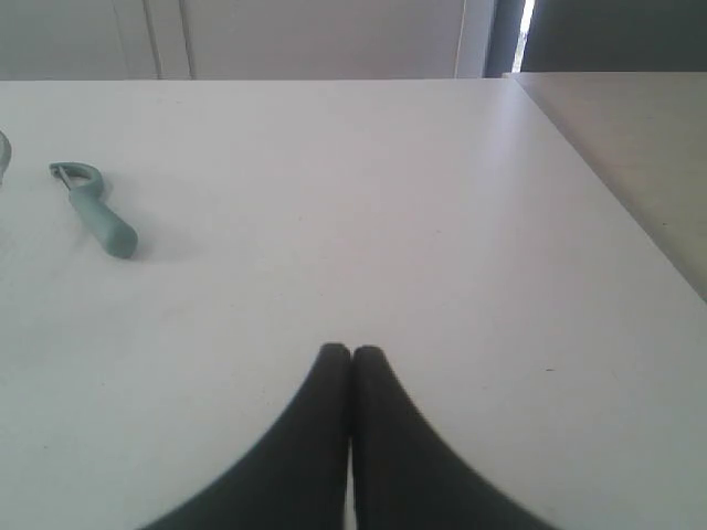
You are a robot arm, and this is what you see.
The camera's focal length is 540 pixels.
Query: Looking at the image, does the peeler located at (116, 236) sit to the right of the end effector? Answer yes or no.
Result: no
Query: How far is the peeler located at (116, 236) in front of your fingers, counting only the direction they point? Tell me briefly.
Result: Around 0.273 m forward.
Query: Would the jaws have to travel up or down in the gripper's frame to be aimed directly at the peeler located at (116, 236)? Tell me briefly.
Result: Shift down.
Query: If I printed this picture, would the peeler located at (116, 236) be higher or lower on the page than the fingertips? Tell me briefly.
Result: In the picture, the peeler located at (116, 236) appears higher than the fingertips.
